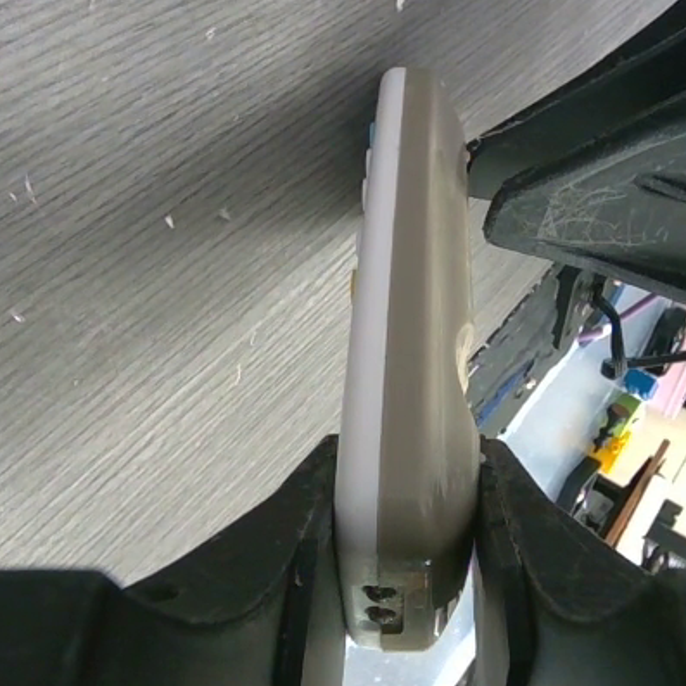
Question: What's the remote's width? (in cm) Just the number.
Answer: 1.9

Question: Give me the depth of the remote. (in cm) Just the number.
Answer: 13.0

